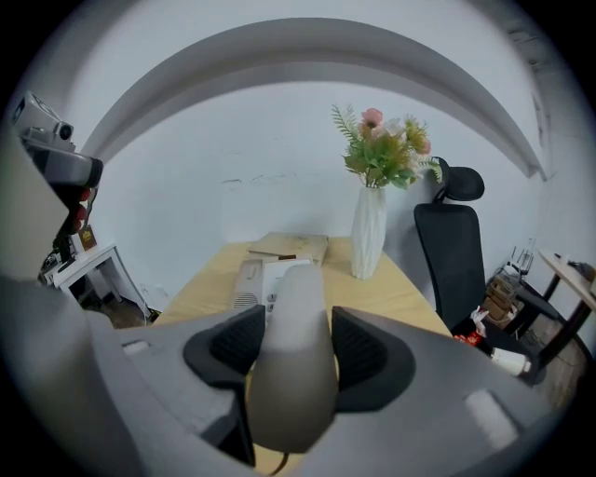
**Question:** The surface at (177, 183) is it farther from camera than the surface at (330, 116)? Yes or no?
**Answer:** Yes

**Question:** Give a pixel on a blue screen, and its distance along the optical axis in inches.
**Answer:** I don't see a blue screen.

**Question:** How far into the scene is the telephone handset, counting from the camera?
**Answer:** Roughly 2.9 inches

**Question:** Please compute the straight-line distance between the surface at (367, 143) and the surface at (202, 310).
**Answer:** Roughly 18.8 inches

